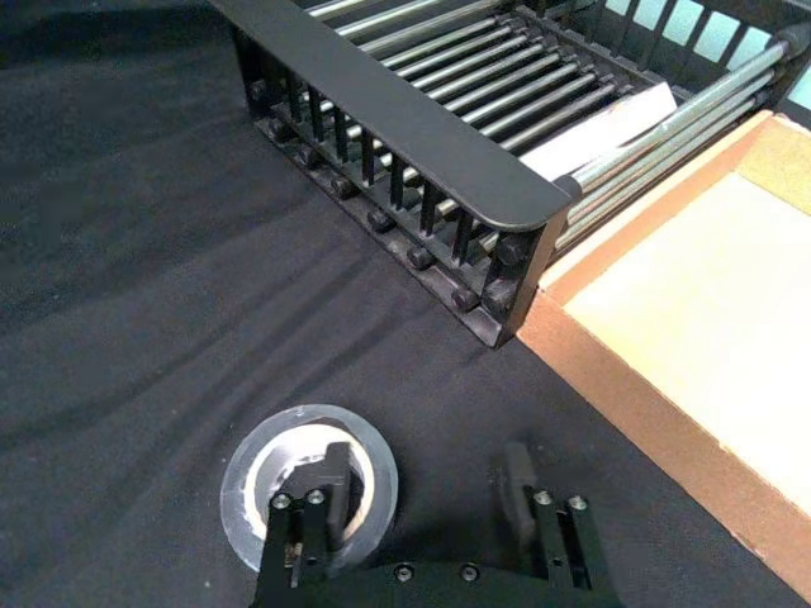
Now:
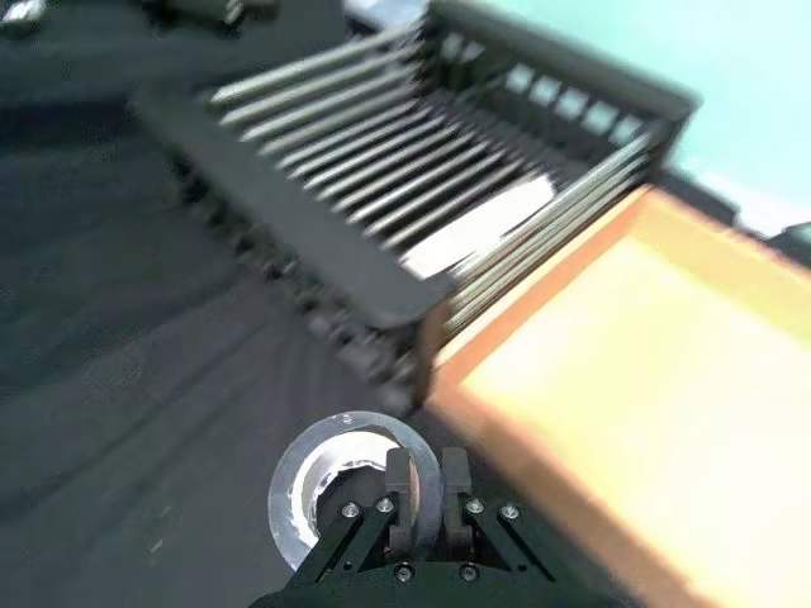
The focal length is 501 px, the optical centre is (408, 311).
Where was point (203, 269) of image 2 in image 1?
[270, 185]
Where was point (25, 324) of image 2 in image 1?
[88, 234]
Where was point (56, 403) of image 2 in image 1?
[122, 314]
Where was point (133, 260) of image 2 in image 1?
[196, 173]
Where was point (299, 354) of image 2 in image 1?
[375, 277]
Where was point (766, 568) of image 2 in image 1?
out of view
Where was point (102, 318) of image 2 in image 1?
[166, 231]
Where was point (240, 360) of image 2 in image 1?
[312, 280]
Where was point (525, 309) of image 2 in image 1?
[627, 240]
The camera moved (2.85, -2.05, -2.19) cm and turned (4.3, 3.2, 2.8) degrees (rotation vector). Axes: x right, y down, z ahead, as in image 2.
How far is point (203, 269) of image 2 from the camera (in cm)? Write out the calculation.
In image 1: (270, 185)
Lens distortion: small
Without the rotation = (270, 185) rotated by (-4.3, -3.2, -2.8) degrees = (237, 230)
Disparity in y = 230 − 269 = -39 px
Pixels from centre = 230 − 311 = -81 px
Depth = (focal length × move down − pixels from centre × move ahead) / disparity = (501 × (-2.05) − (-81) × (-2.19)) / (-39) = (-1027.05 − 177.39) / (-39) = -1204.44 / (-39) = 30.9 cm
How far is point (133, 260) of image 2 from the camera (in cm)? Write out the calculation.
In image 1: (196, 173)
Lens distortion: small
Without the rotation = (196, 173) rotated by (-4.3, -3.2, -2.8) degrees = (160, 221)
Disparity in y = 221 − 260 = -39 px
Pixels from centre = 221 − 311 = -90 px
Depth = (focal length × move down − pixels from centre × move ahead) / disparity = (501 × (-2.05) − (-90) × (-2.19)) / (-39) = (-1027.05 − 197.1) / (-39) = -1224.15 / (-39) = 31.4 cm
